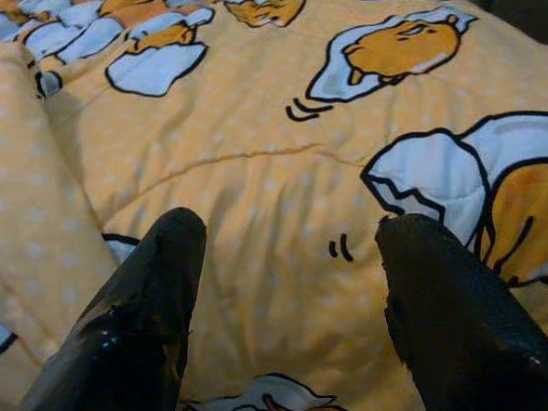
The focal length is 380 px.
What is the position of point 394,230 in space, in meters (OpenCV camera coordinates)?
(0.031, 0.006, 0.099)

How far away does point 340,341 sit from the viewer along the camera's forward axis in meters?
0.338

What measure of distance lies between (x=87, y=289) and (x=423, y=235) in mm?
271

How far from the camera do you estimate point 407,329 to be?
0.086m

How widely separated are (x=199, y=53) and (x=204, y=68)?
0.038 metres

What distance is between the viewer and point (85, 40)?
54.5 centimetres

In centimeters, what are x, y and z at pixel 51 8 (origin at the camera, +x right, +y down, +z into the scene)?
(-42.6, -37.7, 70.7)

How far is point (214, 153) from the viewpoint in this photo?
33.6 cm

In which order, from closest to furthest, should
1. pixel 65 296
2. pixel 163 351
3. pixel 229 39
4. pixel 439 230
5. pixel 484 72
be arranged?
pixel 163 351 → pixel 439 230 → pixel 65 296 → pixel 484 72 → pixel 229 39

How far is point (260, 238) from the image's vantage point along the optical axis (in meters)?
0.308

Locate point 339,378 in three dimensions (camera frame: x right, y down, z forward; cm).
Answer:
(6.5, 17.4, 38.5)

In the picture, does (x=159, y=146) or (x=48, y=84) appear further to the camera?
(x=48, y=84)

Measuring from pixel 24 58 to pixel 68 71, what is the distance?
125 millimetres

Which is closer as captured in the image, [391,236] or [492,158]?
[391,236]

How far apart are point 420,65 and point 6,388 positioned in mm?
473

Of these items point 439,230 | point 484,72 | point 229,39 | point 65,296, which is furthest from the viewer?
point 229,39

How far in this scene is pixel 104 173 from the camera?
12.94 inches

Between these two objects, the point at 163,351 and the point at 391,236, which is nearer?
the point at 163,351

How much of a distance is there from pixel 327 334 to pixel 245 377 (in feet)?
0.343

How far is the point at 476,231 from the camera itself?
319 millimetres

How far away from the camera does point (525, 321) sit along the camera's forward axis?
62 mm

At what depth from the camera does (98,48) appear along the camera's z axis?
1.708 ft

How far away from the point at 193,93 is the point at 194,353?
0.260m
